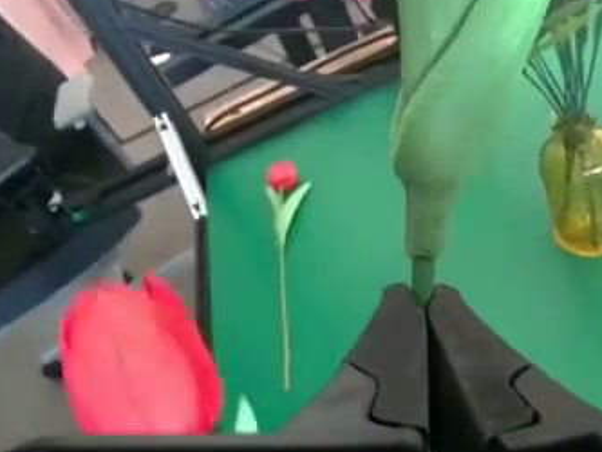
Could you estimate how far the spot at (564, 190) is from the camera? In centimeters, please. 44.9
Depth reading at the spot at (445, 111)? In centimeters, please. 9.6
From this vantage point, how far off is the spot at (291, 6)? In centimeters, please. 110.0
